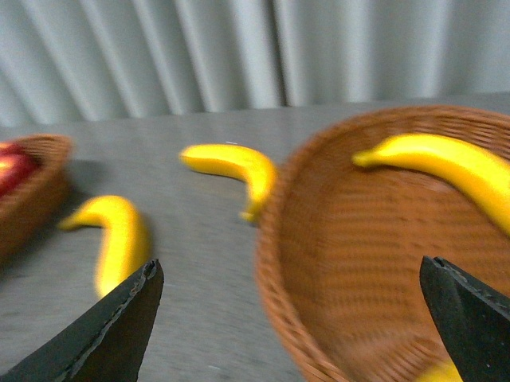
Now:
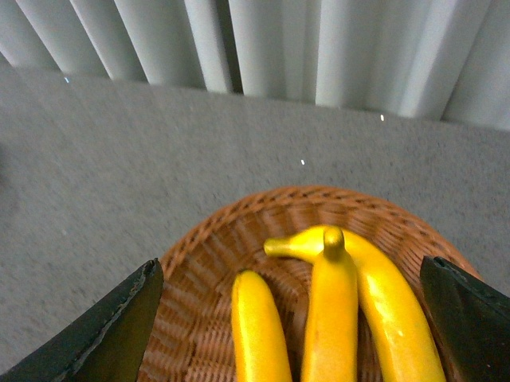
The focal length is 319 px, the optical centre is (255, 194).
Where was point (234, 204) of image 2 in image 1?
[328, 128]
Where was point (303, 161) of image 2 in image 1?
hidden
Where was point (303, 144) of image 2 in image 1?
hidden
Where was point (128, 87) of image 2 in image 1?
[193, 116]
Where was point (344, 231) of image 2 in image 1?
[416, 135]
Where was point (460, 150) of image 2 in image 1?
[478, 104]
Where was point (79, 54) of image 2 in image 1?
[149, 100]
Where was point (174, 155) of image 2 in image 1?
[249, 143]
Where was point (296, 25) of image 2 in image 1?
[329, 43]
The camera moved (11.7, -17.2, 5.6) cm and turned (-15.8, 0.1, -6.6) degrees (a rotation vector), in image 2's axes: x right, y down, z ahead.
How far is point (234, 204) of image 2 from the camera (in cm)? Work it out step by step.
Match in image 1: (328, 128)
Lens distortion: small
With the camera's turn undone = (328, 128) rotated by (15.8, -0.1, 6.6) degrees = (348, 39)
Disparity in y = 39 - 204 = -165 px
Pixels from centre = 39 - 194 = -155 px
Depth = (focal length * move down - pixels from centre * move ahead) / disparity = (319 * (-17.2) - (-155) * 5.6) / (-165) = (-5486.8 - (-868)) / (-165) = -4618.8 / (-165) = 28.0 cm
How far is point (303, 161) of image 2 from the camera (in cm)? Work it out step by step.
Match in image 1: hidden, so can't triangulate
Depth: about 39.0 cm
